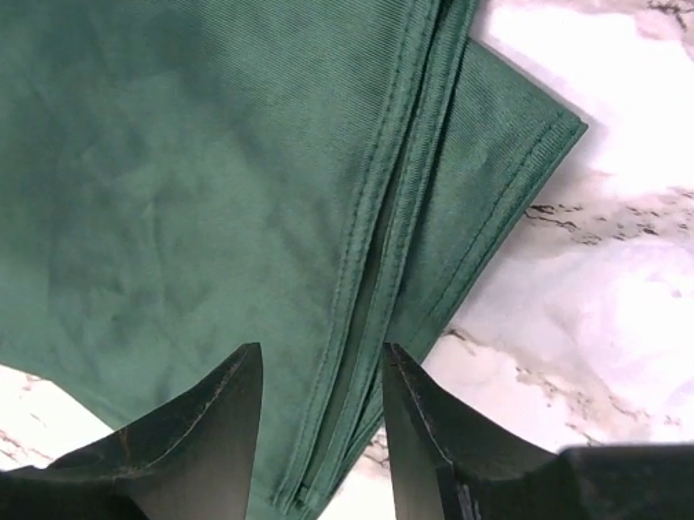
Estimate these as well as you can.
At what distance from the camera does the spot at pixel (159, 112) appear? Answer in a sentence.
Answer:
The spot at pixel (159, 112) lies at roughly 18.0 cm from the camera.
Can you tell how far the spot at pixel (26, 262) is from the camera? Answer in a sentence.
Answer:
The z-distance from the camera to the spot at pixel (26, 262) is 24.5 cm.
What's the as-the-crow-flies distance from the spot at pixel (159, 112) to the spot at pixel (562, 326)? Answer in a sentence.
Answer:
Going straight from the spot at pixel (159, 112) to the spot at pixel (562, 326) covers 14.3 cm.
